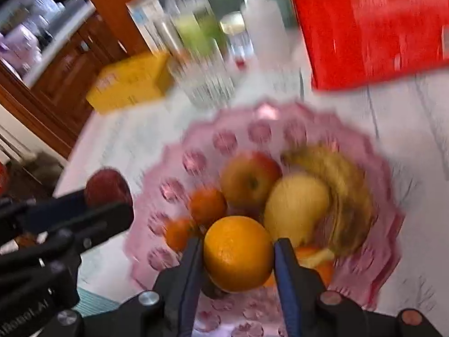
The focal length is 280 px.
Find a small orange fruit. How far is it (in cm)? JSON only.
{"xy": [208, 206], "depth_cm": 28.9}
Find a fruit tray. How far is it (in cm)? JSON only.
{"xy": [238, 326], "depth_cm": 22.6}
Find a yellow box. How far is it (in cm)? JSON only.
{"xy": [142, 77], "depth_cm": 46.7}
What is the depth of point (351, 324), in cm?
6.5
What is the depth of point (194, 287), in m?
0.09
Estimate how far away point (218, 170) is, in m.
0.34
